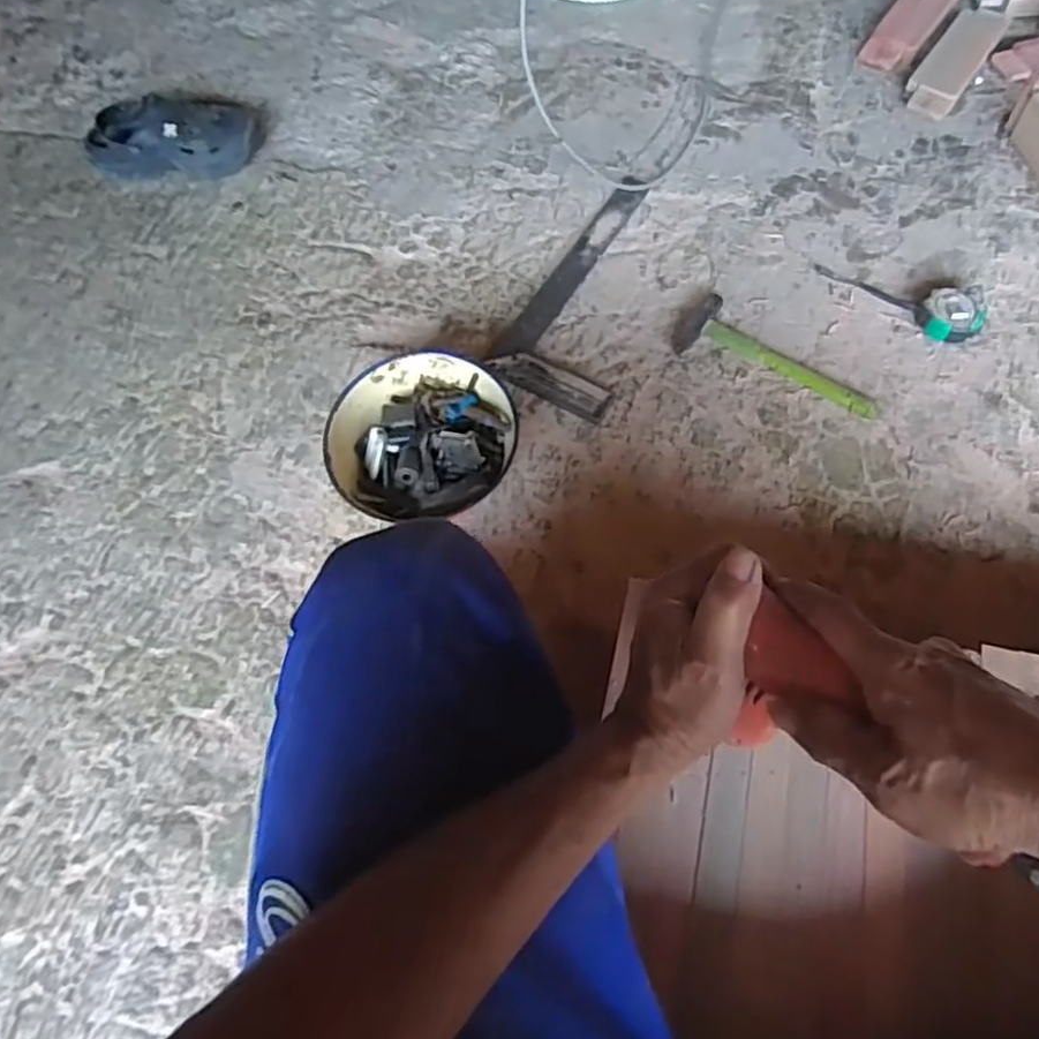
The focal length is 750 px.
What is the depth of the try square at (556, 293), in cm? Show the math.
Opposite edges: (640, 185), (540, 400)
Actual size ≈ 29.2 cm
Apparent size = √((640 − 540)² + (400 − 185)²) = 237 px
Depth = focal length × actual size / apparent size = 750 × 29.2 / 237 = 92.4 cm
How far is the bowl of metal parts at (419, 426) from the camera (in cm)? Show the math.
Opposite edges: (322, 437), (518, 437)
Actual size ≈ 20.0 cm
Apparent size = 518 − 322 = 196 px
Depth = focal length × actual size / apparent size = 750 × 20.0 / 196 = 76.5 cm
